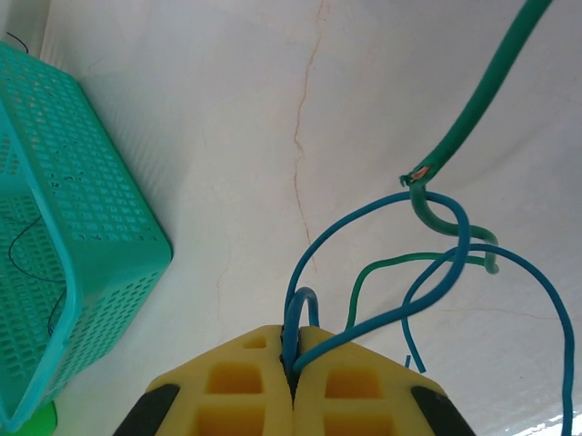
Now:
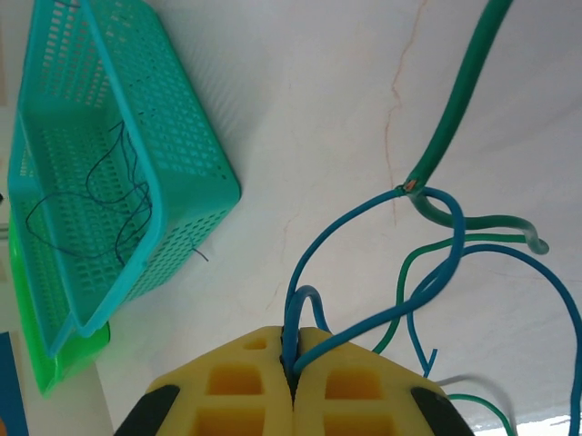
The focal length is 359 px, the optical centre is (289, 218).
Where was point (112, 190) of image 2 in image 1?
[45, 260]
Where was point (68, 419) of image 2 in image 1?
out of view
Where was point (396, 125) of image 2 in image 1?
[302, 175]
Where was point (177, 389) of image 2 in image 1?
on the gripper
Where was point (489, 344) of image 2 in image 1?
hidden
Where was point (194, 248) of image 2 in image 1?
[131, 314]
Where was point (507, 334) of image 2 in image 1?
[430, 369]
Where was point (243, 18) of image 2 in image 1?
[157, 82]
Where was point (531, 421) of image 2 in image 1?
out of view
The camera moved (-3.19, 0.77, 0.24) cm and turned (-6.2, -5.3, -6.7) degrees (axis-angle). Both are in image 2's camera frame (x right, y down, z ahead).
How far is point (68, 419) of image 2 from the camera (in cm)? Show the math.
Same point in image 1: out of view, so can't triangulate
Depth ~ 73.3 cm
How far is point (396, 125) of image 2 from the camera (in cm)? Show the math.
Same point in image 1: (302, 175)
Lens distortion: small
Without the rotation = (302, 175) rotated by (6.2, 5.3, 6.7) degrees = (343, 138)
Shift in x = 343 - 396 = -53 px
Pixels from centre = 343 - 289 = 54 px
Depth = (focal length * move right - pixels from centre * move ahead) / shift = (359 * (-3.19) - 54 * 0.24) / (-53) = (-1145.21 - 12.96) / (-53) = -1158.17 / (-53) = 21.9 cm
